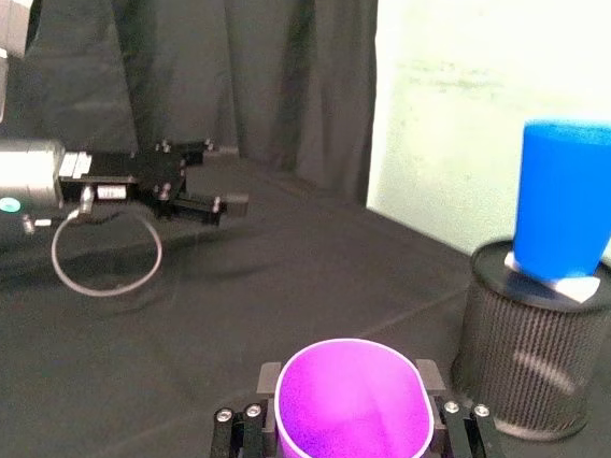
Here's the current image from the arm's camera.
1. Estimate the distance between the camera and pixel 509,120.
Maybe 72.1 centimetres.
2. Which one is less deep in the scene, the purple cup located at 346,417 or the blue cup located at 578,213?
The purple cup is the nearer one.
3. Out of pixel 109,67 and pixel 367,313, which is closer in?
The closer one is pixel 367,313.
4. Report the depth value at pixel 567,452.
About 24.2 centimetres from the camera.
5. Measured from the camera, is pixel 253,318 farther than pixel 425,261?
No.
6. Estimate how far from the lens pixel 255,421 is.
It's roughly 13.4 centimetres from the lens.
7. How far apart are the blue cup located at 578,213 and pixel 253,318 in real space, point to point?
I'd say 25.8 centimetres.
